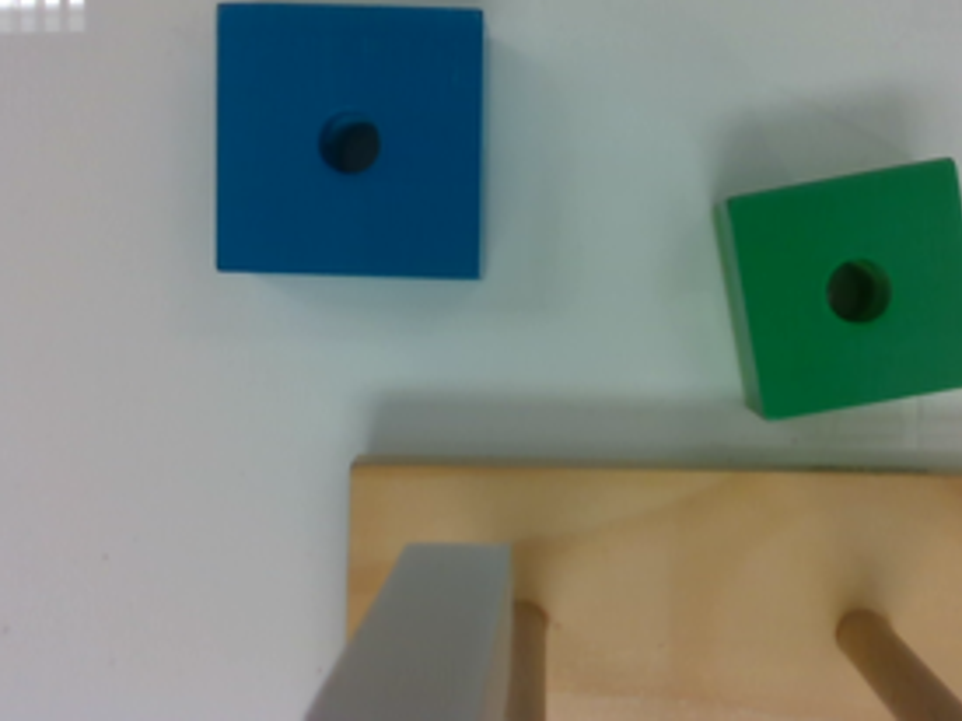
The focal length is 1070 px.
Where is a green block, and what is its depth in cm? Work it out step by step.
Pixel: (855, 288)
Edges: (833, 185), (872, 402)
Apparent size = √((872 - 833)² + (402 - 185)²) = 220 px
True size ≈ 5.7 cm
Distance = focal length · true size / apparent size = 1070 · 5.7 / 220 = 27.7 cm
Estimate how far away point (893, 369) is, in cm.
27.9
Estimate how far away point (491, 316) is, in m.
0.307
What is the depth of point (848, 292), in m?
0.301
